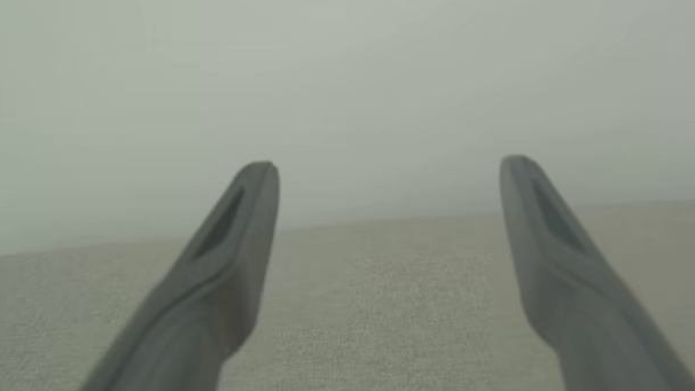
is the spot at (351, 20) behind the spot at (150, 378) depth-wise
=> yep
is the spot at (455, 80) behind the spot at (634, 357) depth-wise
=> yep
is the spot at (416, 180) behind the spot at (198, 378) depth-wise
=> yep
